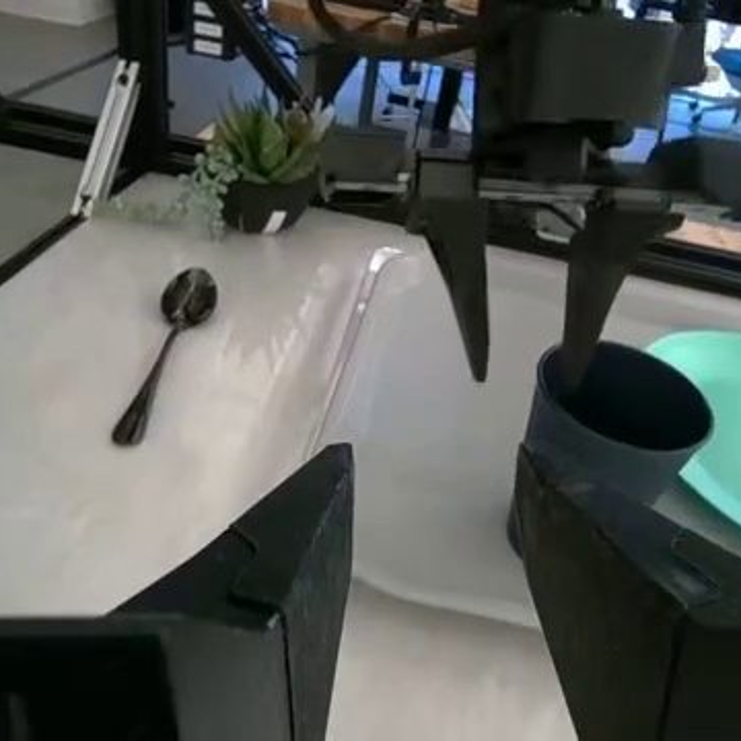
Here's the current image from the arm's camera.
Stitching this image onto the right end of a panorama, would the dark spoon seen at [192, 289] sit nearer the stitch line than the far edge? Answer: yes
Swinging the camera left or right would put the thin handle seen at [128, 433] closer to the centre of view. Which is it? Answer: left
